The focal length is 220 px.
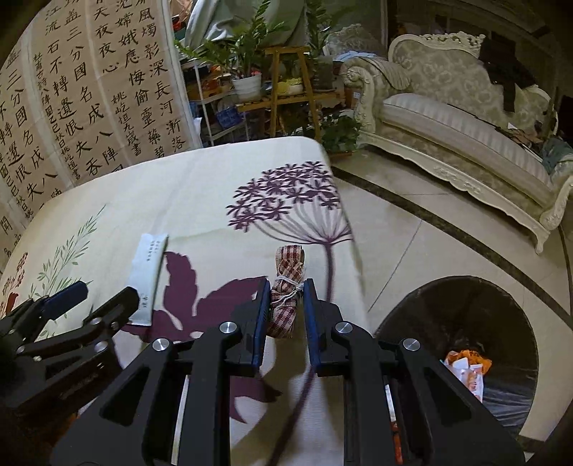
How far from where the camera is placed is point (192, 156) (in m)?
0.309

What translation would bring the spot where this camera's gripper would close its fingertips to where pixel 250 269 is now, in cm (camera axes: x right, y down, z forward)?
(-2.8, -0.8, 3.3)

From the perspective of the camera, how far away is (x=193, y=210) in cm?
21.6

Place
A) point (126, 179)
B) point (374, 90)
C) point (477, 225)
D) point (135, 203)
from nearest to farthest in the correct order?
point (135, 203) → point (126, 179) → point (477, 225) → point (374, 90)

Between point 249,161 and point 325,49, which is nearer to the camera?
point 249,161

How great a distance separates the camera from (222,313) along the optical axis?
0.139 meters

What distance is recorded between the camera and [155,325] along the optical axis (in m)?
0.133

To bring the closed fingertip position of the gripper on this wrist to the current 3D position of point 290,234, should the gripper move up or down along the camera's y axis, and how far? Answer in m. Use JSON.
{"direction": "up", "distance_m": 0.034}

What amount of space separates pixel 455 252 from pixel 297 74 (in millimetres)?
1210

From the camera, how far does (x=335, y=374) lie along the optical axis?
0.213ft

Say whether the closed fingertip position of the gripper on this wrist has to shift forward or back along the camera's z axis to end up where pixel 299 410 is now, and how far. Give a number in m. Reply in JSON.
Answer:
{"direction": "back", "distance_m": 0.037}

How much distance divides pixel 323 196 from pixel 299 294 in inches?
4.71

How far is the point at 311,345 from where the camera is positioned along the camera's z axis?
0.077 metres

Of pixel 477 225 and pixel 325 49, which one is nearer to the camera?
pixel 477 225

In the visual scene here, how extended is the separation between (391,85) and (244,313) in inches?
63.05

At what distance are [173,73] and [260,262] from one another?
0.997m

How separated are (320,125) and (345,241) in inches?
49.97

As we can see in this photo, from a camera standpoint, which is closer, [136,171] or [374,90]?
[136,171]

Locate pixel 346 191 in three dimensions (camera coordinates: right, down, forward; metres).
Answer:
(0.334, -0.222, 1.205)

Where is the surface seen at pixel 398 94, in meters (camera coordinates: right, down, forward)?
(0.727, -0.893, 1.109)

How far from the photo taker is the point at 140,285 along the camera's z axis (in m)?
0.153

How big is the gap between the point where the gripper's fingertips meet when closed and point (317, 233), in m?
0.065

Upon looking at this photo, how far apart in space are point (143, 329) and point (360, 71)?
155.5cm

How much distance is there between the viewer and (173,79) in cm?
70.0

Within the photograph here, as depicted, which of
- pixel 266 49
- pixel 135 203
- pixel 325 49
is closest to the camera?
pixel 135 203

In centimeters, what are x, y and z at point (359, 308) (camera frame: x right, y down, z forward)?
(4.7, 5.0, 13.3)

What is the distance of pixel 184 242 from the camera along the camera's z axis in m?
0.187
